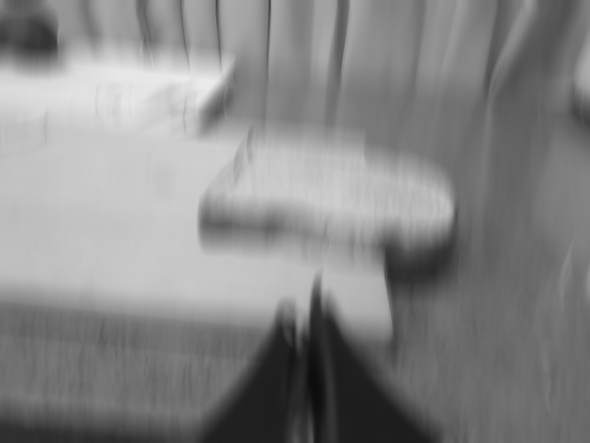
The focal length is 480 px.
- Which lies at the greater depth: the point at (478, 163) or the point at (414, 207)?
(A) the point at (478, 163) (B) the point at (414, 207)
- (A) the point at (478, 163)
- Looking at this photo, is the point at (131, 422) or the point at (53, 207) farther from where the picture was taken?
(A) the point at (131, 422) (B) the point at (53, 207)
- (B) the point at (53, 207)
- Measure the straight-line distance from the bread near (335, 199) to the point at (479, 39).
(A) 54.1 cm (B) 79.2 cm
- (A) 54.1 cm
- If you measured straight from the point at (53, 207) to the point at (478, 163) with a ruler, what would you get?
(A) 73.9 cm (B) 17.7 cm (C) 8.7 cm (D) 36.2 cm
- (D) 36.2 cm
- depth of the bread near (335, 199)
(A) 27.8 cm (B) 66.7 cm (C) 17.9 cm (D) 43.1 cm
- (A) 27.8 cm
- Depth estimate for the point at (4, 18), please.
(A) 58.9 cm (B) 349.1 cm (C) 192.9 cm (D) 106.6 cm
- (A) 58.9 cm
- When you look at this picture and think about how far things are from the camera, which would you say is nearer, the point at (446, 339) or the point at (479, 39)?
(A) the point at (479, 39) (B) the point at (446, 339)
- (B) the point at (446, 339)
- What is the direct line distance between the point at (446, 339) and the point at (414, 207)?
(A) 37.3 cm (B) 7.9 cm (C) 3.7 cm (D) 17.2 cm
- (B) 7.9 cm
